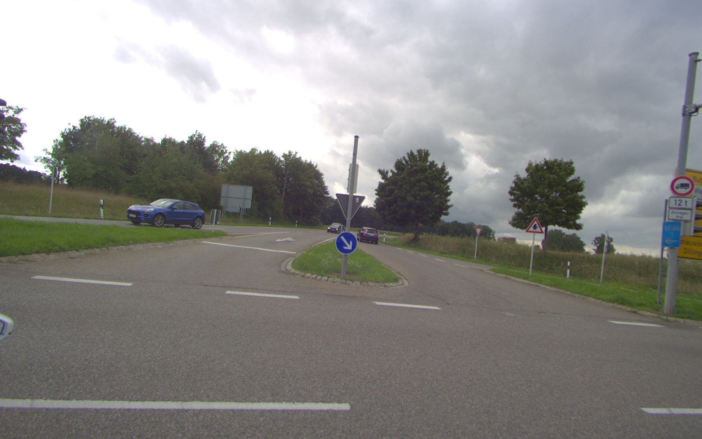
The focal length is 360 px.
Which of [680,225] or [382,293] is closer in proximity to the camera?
[382,293]

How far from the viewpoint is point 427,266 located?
58.0ft

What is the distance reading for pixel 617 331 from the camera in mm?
7476

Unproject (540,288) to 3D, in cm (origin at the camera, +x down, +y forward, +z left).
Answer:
(219, 1380, -720)

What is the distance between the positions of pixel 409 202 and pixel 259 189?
66.7 ft

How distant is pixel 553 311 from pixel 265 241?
50.5 feet

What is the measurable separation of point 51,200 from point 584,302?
30462 millimetres

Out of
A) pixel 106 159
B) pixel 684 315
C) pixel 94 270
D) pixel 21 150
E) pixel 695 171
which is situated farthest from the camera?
pixel 106 159

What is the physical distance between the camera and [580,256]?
93.9 ft

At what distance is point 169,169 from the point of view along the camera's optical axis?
35120 millimetres

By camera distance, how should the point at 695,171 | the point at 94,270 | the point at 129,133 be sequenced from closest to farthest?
the point at 94,270, the point at 695,171, the point at 129,133

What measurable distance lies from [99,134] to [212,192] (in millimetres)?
18224

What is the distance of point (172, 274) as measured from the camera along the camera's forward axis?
25.4 ft

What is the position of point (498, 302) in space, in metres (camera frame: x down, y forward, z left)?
(1.79, 9.21, -3.71)

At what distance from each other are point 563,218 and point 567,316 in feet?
71.7

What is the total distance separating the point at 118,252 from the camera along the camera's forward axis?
992 cm

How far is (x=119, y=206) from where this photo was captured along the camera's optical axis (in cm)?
2795

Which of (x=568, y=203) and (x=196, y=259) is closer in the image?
(x=196, y=259)

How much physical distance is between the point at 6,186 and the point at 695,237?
37.8 m

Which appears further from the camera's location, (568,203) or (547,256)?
(547,256)

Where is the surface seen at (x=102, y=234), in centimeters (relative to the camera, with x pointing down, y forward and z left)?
(16, 1163, 805)

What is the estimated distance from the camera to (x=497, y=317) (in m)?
7.33

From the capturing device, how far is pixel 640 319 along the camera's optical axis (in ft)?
30.9
